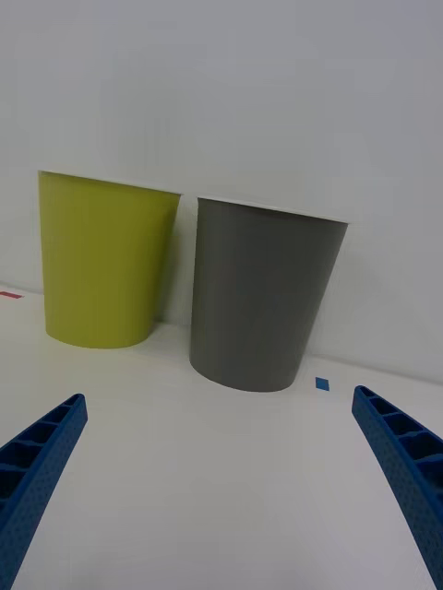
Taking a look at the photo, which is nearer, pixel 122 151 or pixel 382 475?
pixel 382 475

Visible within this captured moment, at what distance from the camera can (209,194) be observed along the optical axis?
0.591m

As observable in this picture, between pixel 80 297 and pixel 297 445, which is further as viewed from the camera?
pixel 80 297

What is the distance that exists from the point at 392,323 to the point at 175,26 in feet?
1.867

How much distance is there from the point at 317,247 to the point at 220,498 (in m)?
0.272

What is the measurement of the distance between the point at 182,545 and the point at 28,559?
0.310 feet

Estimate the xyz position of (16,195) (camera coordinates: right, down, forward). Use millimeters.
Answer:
(-369, -181, 650)

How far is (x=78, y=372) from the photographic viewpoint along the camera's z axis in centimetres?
43.7

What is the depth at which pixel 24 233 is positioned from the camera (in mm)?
669

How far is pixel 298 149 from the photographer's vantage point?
547mm

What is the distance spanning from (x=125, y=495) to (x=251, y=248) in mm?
266

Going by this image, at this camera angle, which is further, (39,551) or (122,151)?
(122,151)

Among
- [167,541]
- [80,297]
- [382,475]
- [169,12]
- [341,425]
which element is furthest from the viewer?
[169,12]

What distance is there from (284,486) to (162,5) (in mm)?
645

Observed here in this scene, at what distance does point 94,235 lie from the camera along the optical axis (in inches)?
17.77

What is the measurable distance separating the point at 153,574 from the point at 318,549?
0.118m

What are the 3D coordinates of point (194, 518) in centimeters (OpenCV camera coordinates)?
(-1.9, 16.5, 26.5)

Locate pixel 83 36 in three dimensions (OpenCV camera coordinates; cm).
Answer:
(-21.2, -40.4, 55.7)

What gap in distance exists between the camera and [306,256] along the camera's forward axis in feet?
1.343

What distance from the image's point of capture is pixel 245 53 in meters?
0.524

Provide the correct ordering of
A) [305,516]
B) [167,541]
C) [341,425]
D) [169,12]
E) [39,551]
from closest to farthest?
[39,551] < [167,541] < [305,516] < [341,425] < [169,12]

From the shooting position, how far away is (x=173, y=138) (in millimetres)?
575

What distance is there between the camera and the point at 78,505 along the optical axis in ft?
0.849
